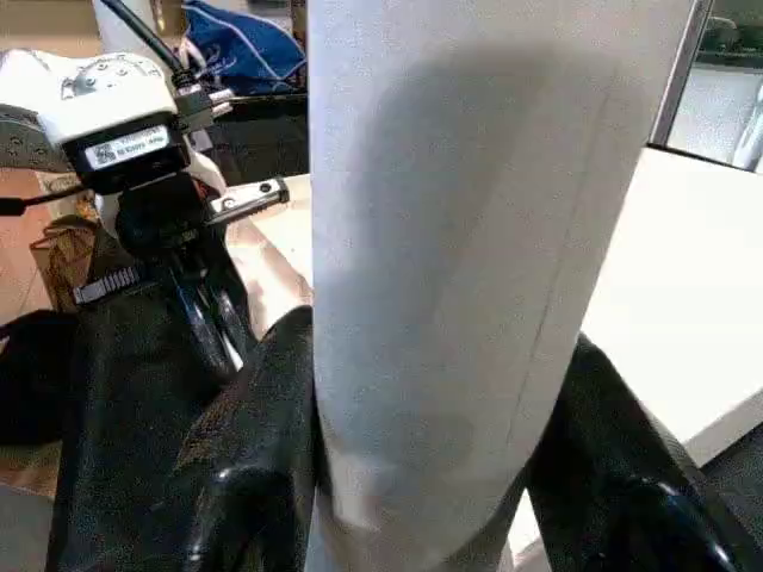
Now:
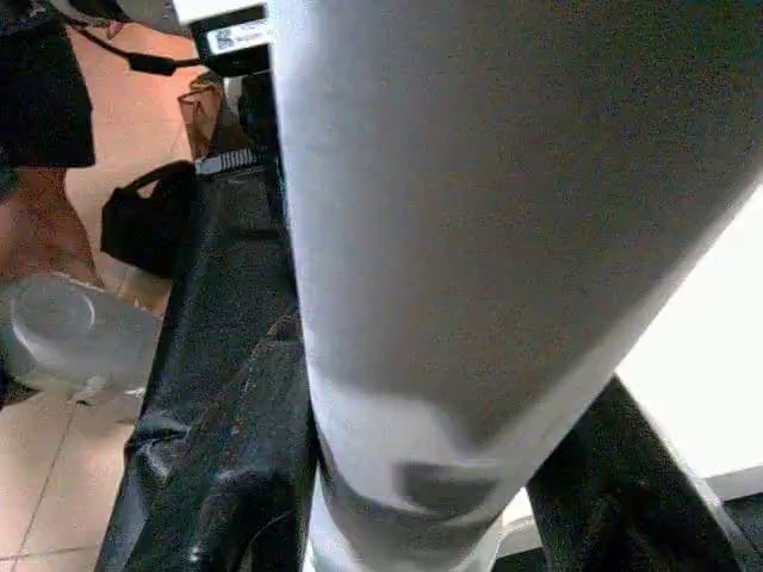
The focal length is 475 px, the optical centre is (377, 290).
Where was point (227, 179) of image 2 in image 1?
[113, 303]
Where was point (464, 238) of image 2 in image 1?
[418, 190]
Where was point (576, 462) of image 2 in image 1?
on the gripper
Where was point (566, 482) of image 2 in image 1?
on the gripper
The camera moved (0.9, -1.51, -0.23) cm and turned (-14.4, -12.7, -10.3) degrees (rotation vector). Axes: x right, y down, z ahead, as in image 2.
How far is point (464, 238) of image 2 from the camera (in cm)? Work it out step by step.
Match in image 1: (418, 190)
Lens distortion: small
Corrected for the turn = (418, 190) rotated by (14.4, 12.7, 10.3) degrees = (569, 67)
Parallax in y = 67 − 238 = -171 px
Pixels from centre = 67 − 290 = -223 px
Depth = (focal length × move down − pixels from centre × move ahead) ÷ parallax = (475 × (-1.51) − (-223) × (-0.23)) ÷ (-171) = (-717.25 − 51.29) ÷ (-171) = -768.54 ÷ (-171) = 4.5 cm
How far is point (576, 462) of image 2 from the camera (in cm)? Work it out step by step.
Match in image 1: it moves with the camera, so can't triangulate
Depth by eye ≈ 7.1 cm
